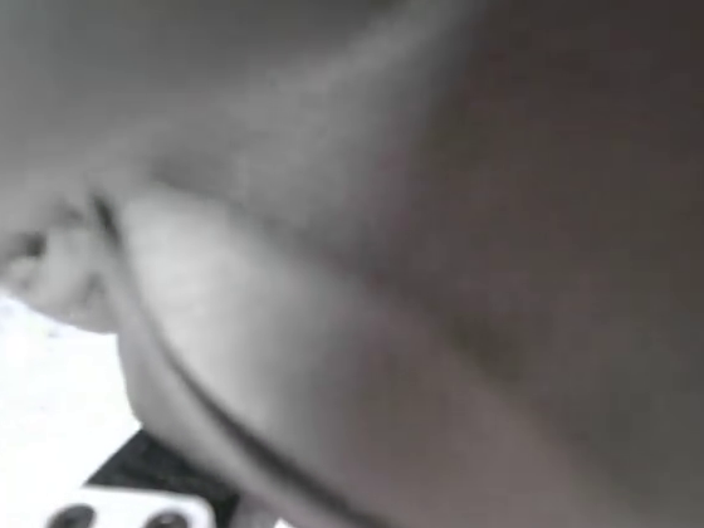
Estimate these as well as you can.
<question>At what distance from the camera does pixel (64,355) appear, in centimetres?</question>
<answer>11.5</answer>
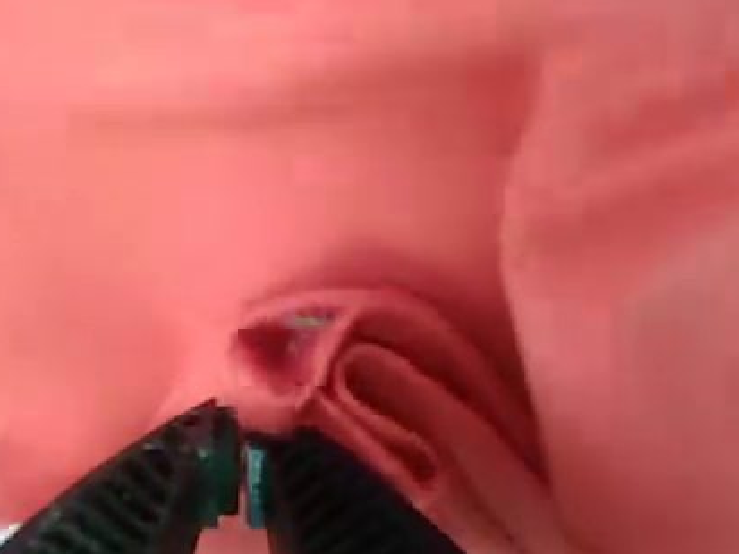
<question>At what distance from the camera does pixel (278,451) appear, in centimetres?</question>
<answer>11.6</answer>
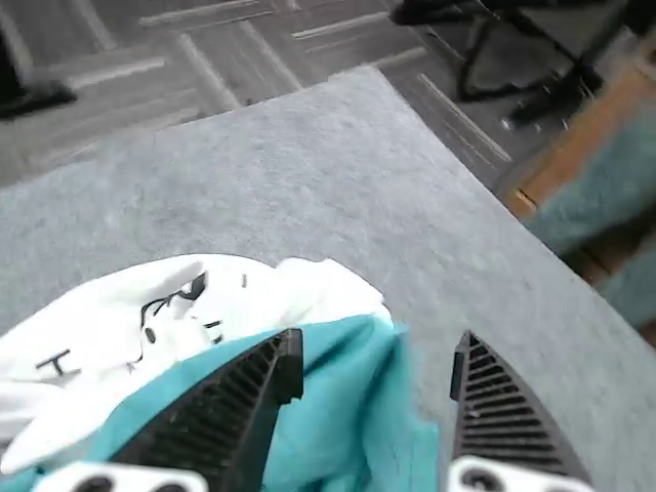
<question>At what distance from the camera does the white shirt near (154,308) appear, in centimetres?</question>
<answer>29.9</answer>
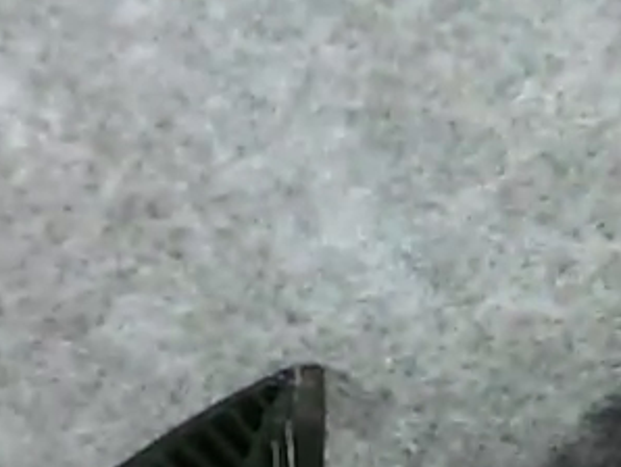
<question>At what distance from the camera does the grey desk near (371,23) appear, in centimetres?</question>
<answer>10.3</answer>
